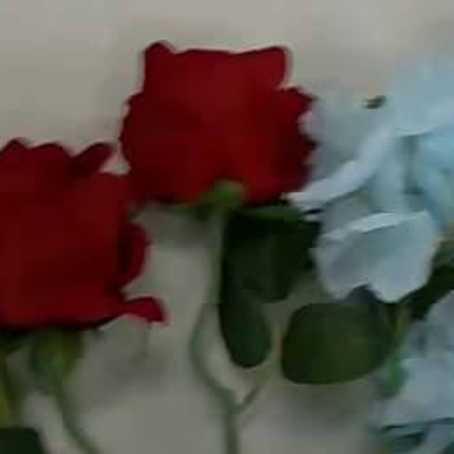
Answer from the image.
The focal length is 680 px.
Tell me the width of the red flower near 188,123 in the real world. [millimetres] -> 71 millimetres
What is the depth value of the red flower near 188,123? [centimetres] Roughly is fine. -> 26 centimetres
